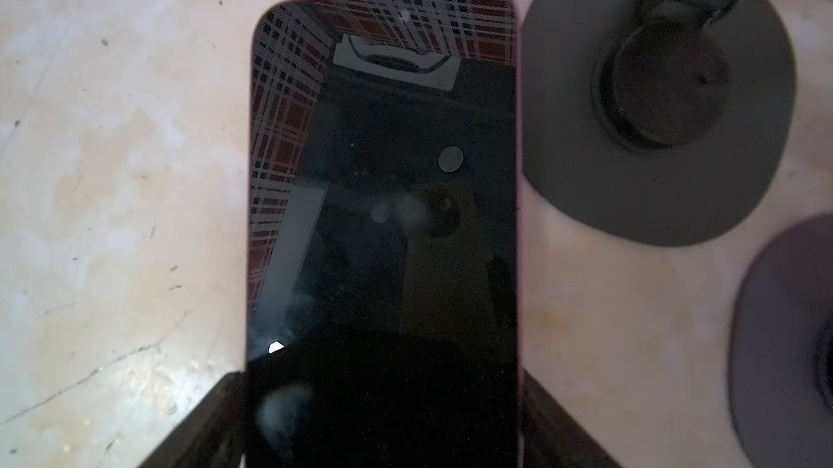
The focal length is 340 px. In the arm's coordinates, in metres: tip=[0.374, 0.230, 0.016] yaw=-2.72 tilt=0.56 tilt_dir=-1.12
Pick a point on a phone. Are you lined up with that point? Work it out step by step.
Phone: pixel (405, 280)
Going straight down, the gripper lands at: (369, 398)
Gap right in the picture ≈ 0.010 m
Gap up in the picture ≈ 0.032 m
Picture right, in the arm's axes = (cos(yaw), sin(yaw)) = (cos(-2.72), sin(-2.72)) = (-0.912, -0.409)
Picture up, in the arm's axes = (-sin(yaw), cos(yaw)) = (0.409, -0.912)
Move = gap right × picture right + gap up × picture up = 0.010 × (-0.912, -0.409) + 0.032 × (0.409, -0.912) = (0.004, -0.033) m
Goal = tip + move = (0.374, 0.230) + (0.004, -0.033) = (0.378, 0.197) m
Distance to move = √(0.004² + (-0.033)²) = 0.033 m
Lined up (within 0.02 m)? 0.033 ≥ 0.02, so no
